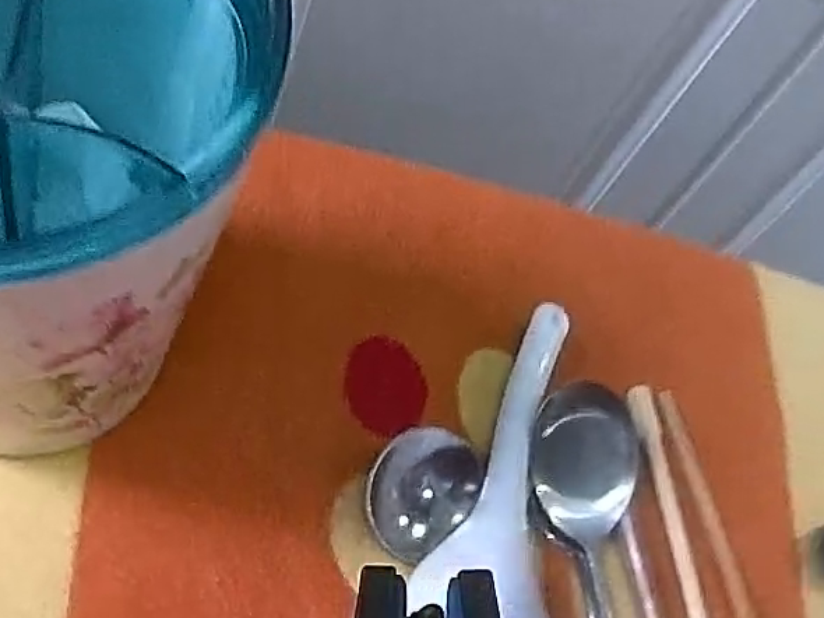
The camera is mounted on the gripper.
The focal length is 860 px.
If I flick the teal divided insert sideways toward whichever left-or-right border of the image is closest, does it go right or left? left
If the teal divided insert and the steel spoon at [585, 459] traded places in a tray, with the steel spoon at [585, 459] moving to where the teal divided insert is, which way in the image would the steel spoon at [585, 459] move, right or left? left
